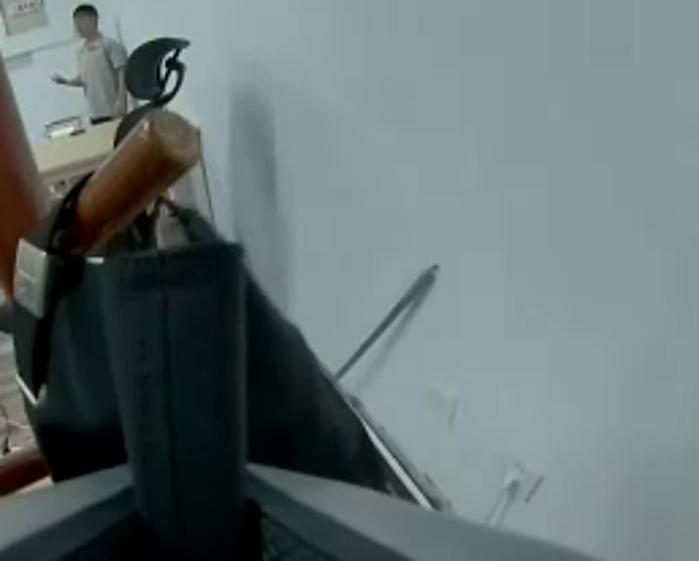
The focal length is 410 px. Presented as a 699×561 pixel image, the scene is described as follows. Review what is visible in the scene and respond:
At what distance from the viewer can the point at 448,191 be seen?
2.384 feet

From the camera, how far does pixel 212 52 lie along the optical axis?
4.324 feet

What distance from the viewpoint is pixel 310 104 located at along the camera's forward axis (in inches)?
37.88

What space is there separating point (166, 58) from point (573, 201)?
0.969 m

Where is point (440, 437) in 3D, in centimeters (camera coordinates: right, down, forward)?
(21.9, 35.7, 96.2)

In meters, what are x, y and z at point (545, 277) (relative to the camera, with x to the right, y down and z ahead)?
(0.294, -0.002, 0.629)

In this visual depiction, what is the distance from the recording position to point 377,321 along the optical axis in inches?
41.07

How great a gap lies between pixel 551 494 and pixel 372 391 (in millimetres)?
541

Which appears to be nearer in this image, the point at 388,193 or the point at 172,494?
the point at 172,494

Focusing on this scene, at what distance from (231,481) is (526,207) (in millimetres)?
629

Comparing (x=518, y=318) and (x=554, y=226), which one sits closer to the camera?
(x=554, y=226)

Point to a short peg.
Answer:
(125, 180)

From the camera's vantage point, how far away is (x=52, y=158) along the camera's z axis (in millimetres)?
1634

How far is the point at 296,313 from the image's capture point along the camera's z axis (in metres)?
1.453

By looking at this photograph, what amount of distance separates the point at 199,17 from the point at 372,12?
97.6cm

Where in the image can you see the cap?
(77, 369)

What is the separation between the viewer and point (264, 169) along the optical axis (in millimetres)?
1308

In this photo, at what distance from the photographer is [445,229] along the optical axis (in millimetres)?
764

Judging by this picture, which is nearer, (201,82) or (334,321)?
(334,321)
